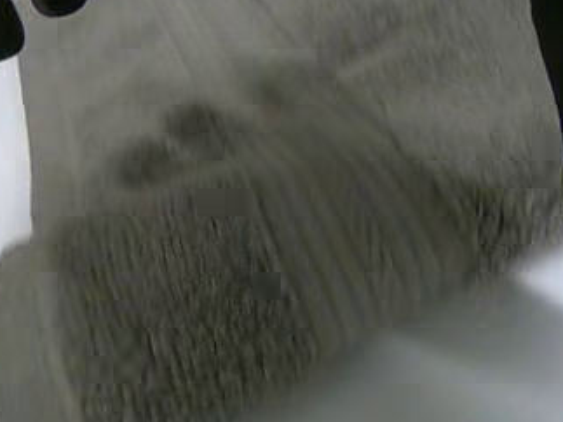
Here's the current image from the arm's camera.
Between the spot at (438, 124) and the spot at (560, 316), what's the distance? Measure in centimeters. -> 6.1
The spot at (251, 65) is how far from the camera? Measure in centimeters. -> 23.8
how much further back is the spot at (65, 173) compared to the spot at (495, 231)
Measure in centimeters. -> 6.9
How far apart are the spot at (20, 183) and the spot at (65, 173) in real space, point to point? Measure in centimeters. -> 2.9
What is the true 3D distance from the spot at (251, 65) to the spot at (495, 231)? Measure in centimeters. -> 10.7
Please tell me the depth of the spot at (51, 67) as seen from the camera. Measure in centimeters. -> 29.4
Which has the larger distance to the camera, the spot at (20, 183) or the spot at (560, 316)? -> spot at (20, 183)
